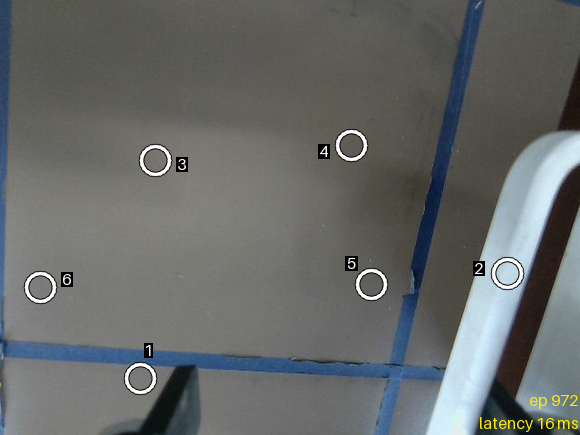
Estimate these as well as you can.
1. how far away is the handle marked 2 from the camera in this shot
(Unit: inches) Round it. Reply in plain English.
Approximately 6 inches.
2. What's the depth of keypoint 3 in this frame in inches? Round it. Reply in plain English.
Maybe 9 inches.
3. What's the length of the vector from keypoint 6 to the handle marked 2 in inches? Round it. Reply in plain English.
Straight line: 9 inches.
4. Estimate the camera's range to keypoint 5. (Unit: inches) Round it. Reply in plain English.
About 10 inches.
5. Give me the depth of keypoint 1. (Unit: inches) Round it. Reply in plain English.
Maybe 10 inches.
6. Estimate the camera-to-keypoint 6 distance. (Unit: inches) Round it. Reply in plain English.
It's 9 inches away.
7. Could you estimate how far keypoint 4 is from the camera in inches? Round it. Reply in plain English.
It's about 9 inches away.
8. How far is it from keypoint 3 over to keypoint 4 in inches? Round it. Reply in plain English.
Roughly 4 inches.
